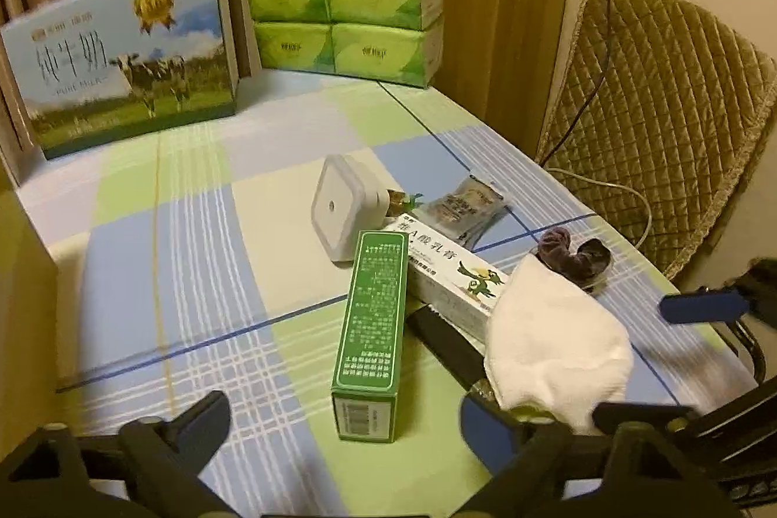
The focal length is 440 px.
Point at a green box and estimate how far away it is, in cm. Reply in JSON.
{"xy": [365, 380], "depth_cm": 19.5}
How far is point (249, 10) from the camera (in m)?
0.531
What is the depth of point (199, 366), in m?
0.267
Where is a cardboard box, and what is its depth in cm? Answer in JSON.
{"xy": [450, 278], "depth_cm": 27.4}
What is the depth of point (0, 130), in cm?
38.2
